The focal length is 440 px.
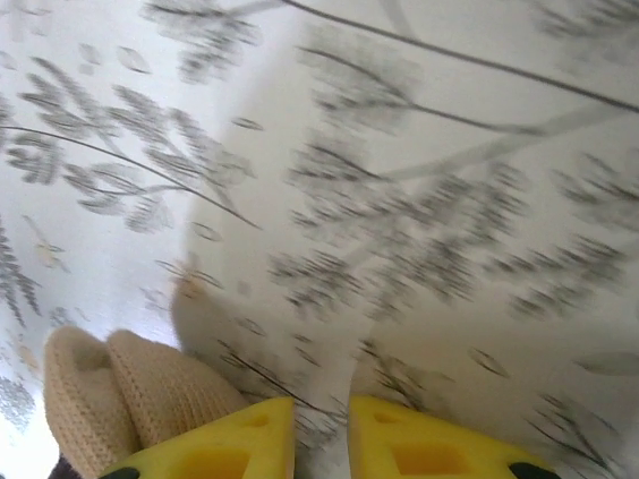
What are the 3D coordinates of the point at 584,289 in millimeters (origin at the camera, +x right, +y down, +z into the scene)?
(37, 7, 61)

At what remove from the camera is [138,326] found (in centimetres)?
12.5

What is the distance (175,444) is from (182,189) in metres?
0.050

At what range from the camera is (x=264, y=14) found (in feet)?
0.230

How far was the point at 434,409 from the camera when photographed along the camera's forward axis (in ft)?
0.268

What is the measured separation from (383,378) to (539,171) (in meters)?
0.048

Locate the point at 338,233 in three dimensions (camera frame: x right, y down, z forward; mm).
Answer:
(3, -1, 78)

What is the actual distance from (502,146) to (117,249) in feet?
0.319

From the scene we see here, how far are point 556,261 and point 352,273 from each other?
33mm

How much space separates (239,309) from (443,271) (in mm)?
49

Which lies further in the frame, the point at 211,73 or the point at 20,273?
the point at 20,273

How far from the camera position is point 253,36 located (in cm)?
7.2

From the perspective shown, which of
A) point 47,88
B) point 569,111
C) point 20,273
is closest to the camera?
point 569,111

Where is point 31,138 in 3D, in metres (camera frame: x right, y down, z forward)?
(-0.077, -0.027, 0.117)

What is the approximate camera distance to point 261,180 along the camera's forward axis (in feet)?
0.271

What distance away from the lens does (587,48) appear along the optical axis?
5.1cm

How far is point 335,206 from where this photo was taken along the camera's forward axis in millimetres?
76

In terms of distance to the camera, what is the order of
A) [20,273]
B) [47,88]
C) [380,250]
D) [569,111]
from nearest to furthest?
1. [569,111]
2. [380,250]
3. [47,88]
4. [20,273]

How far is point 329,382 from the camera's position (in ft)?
0.307

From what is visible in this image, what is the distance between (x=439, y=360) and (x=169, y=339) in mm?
75

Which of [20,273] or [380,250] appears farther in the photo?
[20,273]

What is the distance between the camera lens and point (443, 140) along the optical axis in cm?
6.3

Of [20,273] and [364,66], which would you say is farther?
[20,273]
